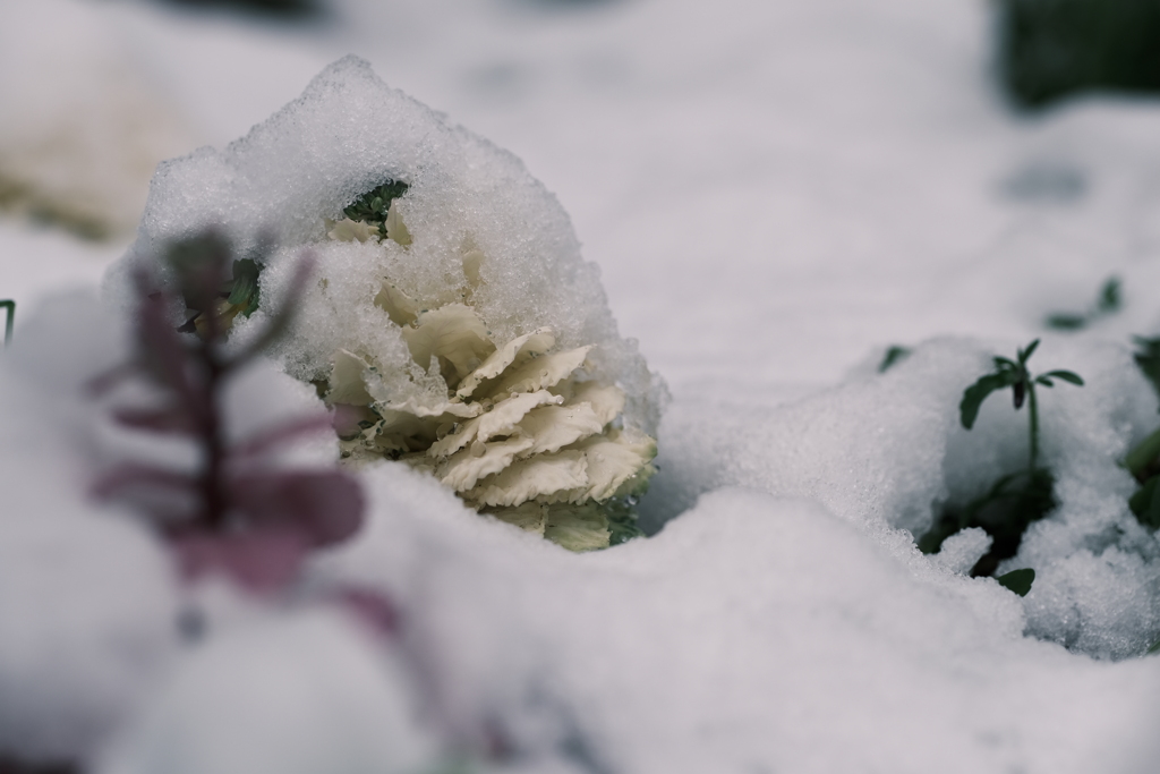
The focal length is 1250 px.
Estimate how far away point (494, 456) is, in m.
0.41
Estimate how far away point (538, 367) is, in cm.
43.7
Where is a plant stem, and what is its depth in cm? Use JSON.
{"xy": [212, 440], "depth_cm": 31.3}
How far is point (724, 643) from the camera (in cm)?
36.6
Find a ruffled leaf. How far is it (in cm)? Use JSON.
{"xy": [532, 479], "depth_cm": 41.9}
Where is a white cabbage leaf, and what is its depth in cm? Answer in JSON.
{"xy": [493, 422], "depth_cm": 41.2}
